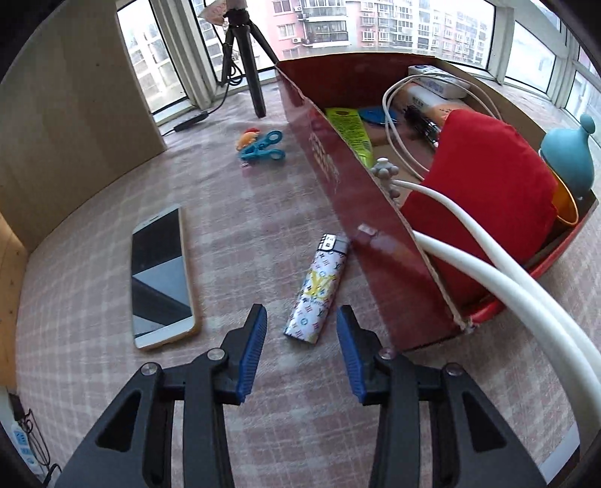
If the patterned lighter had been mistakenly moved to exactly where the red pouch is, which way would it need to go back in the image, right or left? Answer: left
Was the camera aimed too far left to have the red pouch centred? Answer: yes
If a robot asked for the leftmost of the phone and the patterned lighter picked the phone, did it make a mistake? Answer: no
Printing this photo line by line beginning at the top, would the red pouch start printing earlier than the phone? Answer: yes
